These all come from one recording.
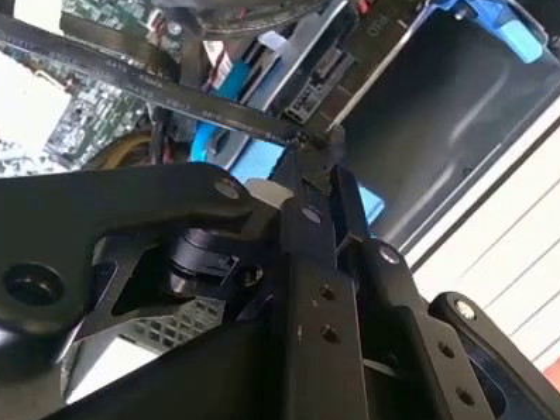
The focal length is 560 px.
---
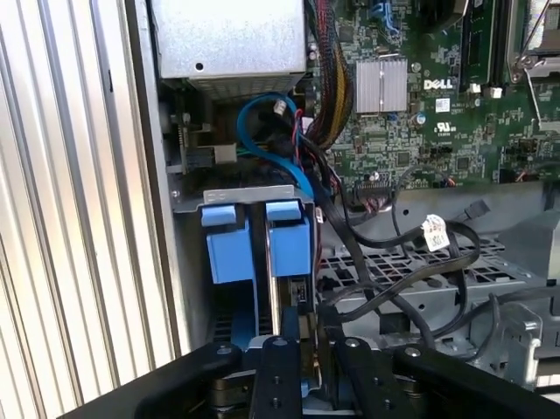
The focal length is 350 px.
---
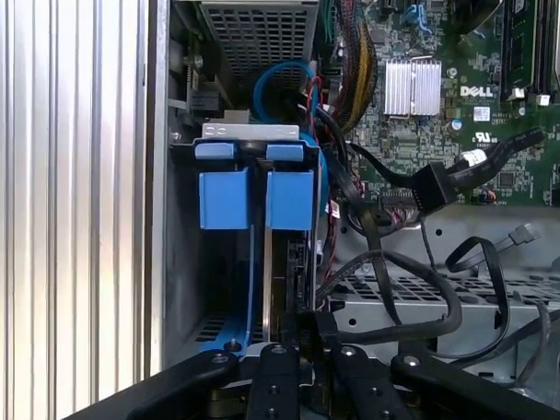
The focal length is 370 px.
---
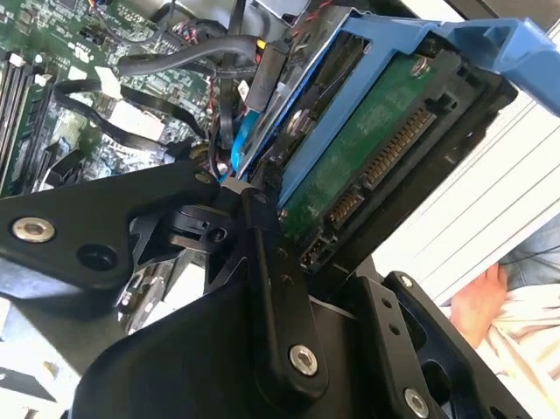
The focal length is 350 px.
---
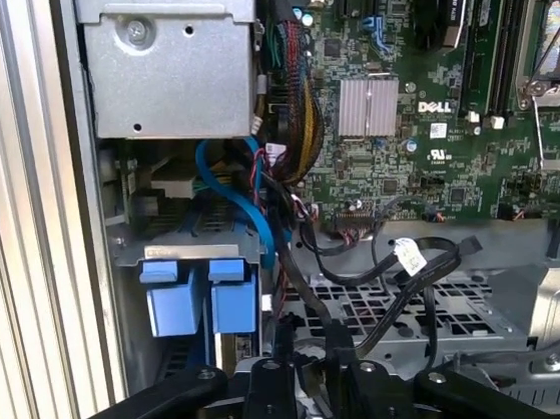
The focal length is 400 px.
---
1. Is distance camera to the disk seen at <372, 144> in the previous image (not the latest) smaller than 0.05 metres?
no
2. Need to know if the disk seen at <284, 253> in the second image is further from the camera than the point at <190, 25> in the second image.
yes
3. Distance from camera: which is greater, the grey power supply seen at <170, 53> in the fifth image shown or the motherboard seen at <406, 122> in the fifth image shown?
The motherboard is further away.
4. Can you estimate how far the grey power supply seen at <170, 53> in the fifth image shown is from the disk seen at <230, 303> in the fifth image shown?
Approximately 0.115 metres.
